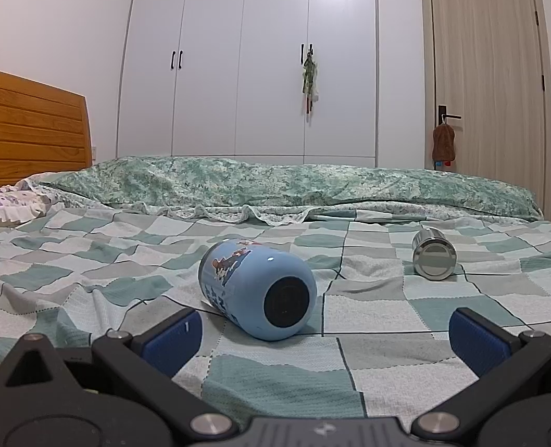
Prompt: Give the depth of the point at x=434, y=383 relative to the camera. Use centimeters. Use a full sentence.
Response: The point at x=434, y=383 appears at a camera distance of 23.0 centimeters.

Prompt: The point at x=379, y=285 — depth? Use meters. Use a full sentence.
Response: The estimated depth of the point at x=379, y=285 from the camera is 0.481 meters.

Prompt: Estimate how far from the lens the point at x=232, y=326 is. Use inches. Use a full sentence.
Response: The point at x=232, y=326 sits 13.9 inches from the camera.

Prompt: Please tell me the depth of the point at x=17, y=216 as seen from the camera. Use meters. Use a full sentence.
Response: The depth of the point at x=17, y=216 is 0.973 meters.

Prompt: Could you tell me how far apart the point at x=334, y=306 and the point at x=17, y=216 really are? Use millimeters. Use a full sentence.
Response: The distance separating the point at x=334, y=306 and the point at x=17, y=216 is roughly 1013 millimeters.

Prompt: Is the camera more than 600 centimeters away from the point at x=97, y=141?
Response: No

